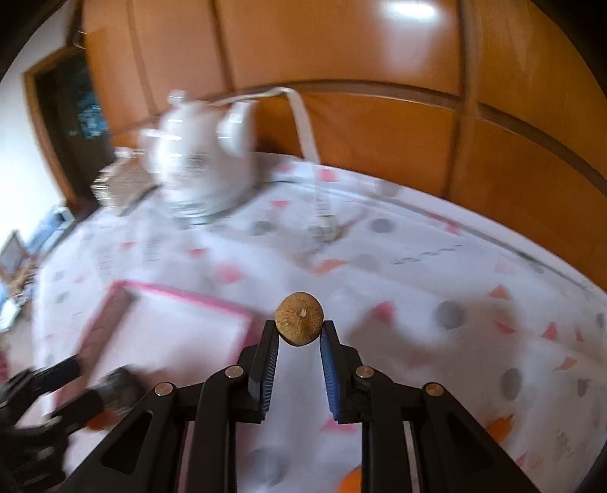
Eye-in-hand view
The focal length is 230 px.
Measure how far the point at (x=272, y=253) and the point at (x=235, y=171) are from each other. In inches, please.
6 inches
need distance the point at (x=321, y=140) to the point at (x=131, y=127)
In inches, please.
34 inches
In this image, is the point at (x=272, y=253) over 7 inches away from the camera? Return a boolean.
True
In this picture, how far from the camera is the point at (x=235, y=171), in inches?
12 inches
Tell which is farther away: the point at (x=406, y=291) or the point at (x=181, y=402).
The point at (x=406, y=291)
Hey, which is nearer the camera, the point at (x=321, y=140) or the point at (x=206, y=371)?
The point at (x=206, y=371)
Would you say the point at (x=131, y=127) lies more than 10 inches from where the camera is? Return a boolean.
True
